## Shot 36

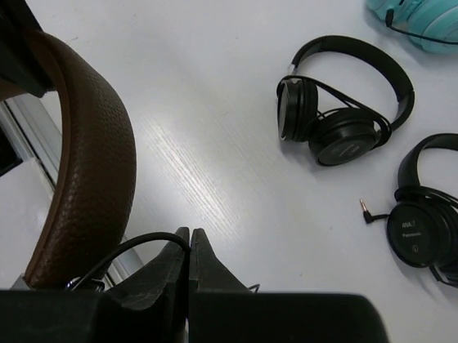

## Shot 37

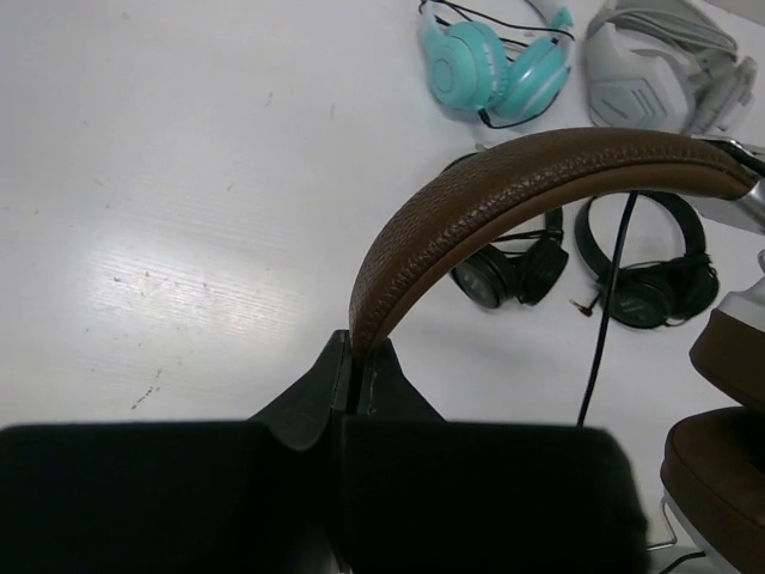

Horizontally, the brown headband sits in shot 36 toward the left.
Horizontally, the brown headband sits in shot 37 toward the right.
